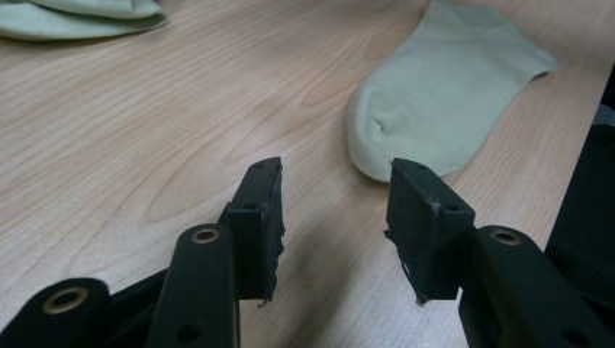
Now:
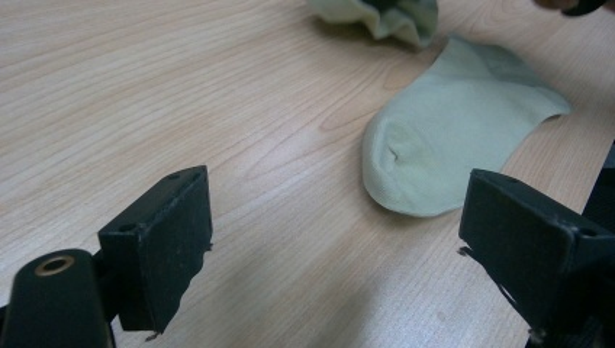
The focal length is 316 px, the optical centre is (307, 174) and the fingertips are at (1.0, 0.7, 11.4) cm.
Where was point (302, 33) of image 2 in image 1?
[277, 8]
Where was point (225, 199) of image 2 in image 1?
[207, 183]
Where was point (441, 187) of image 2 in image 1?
[430, 154]
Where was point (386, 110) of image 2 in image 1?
[369, 81]
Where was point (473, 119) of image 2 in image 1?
[459, 83]
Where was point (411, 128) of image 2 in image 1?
[395, 96]
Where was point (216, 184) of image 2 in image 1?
[197, 169]
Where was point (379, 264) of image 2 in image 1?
[371, 238]
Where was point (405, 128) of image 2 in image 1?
[389, 97]
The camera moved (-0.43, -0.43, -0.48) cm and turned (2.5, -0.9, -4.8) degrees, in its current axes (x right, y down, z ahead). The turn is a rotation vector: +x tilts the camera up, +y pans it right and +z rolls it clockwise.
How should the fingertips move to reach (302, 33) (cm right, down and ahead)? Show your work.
Same point in image 1: (277, 8)
Lens distortion: small
Without the rotation = (277, 8) rotated by (-2.5, 0.9, 4.8) degrees = (296, 24)
Shift in y = 24 - 33 = -9 px, too small to triangulate
Estimated depth ≈ 21.5 cm
Right of the camera = (x - centre x) × depth / focal length = (302 - 307) × 21.5 / 316 = -0.3 cm
Down from the camera = (y - centre y) × depth / focal length = (33 - 174) × 21.5 / 316 = -9.6 cm
From the fingertips = (right, down, depth) - fingertips = (-0.3, -9.6, 21.5) - (1.0, 0.7, 11.4) = (-1.3, -10.3, 10.1) cm
Would the fingertips close on that exact spot? no
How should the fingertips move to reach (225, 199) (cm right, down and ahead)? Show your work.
Same point in image 1: (207, 183)
Lens distortion: small
Without the rotation = (207, 183) rotated by (-2.5, 0.9, 4.8) degrees = (211, 189)
Shift in x = 211 - 225 = -14 px
Pixels from centre = 211 - 307 = -96 px
Depth = (focal length × move right - pixels from centre × move ahead) / shift = (316 × (-0.43) - (-96) × (-0.48)) / (-14) = (-135.88 - 46.08) / (-14) = -181.96 / (-14) = 13.0 cm
Right of the camera = (x - centre x) × depth / focal length = (225 - 307) × 13.0 / 316 = -3.4 cm
Down from the camera = (y - centre y) × depth / focal length = (199 - 174) × 13.0 / 316 = 1.0 cm
From the fingertips = (right, down, depth) - fingertips = (-3.4, 1.0, 13.0) - (1.0, 0.7, 11.4) = (-4.4, 0.3, 1.6) cm
Would the fingertips close on that exact spot? maybe
